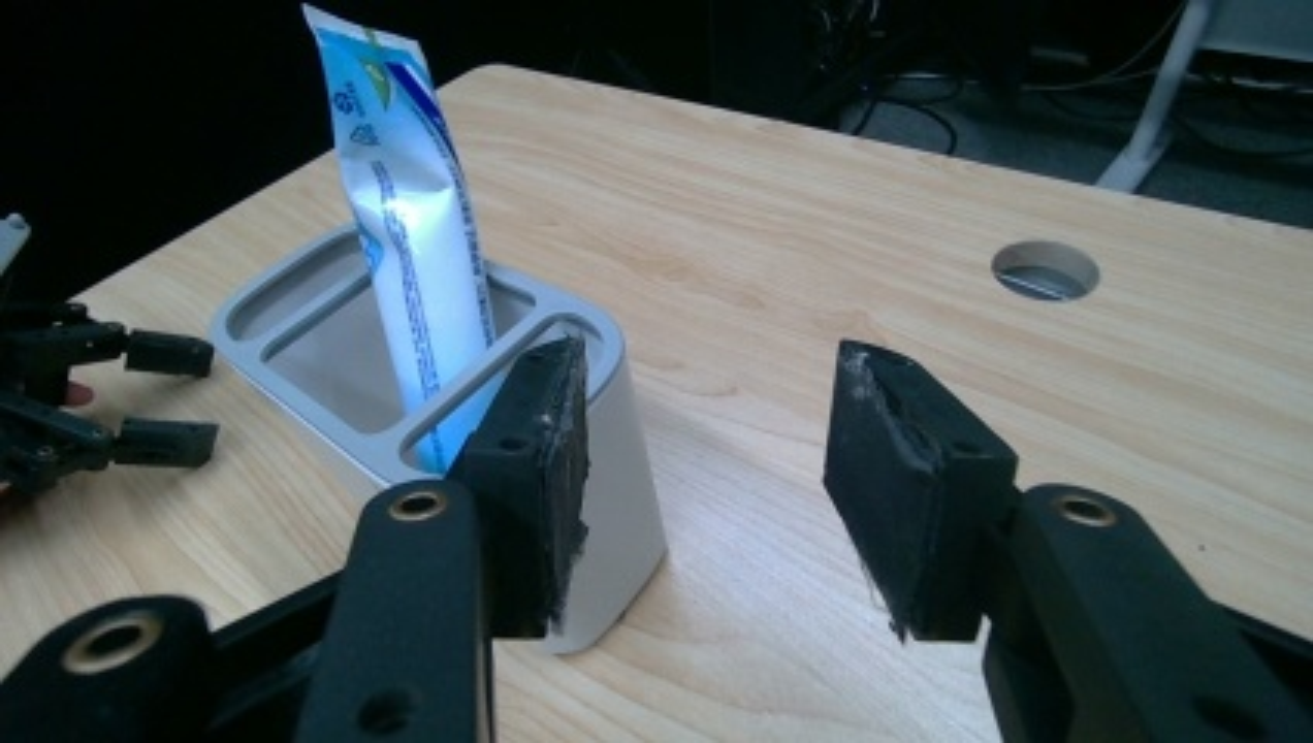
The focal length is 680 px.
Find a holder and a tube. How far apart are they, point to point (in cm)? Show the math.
Holder: at (611, 465), depth ≈ 20.3 cm
Tube: at (407, 233), depth ≈ 20.7 cm
Gap in the image plane ≈ 9.5 cm
Depth gap = 20.7 − 20.3 = 0.4 cm
Distance = √(gap in the image plane² + depth gap²) = √(9.5² + 0.4²) = 9.5 cm
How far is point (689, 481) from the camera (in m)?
0.29
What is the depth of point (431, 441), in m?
0.19
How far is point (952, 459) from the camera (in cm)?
7.1
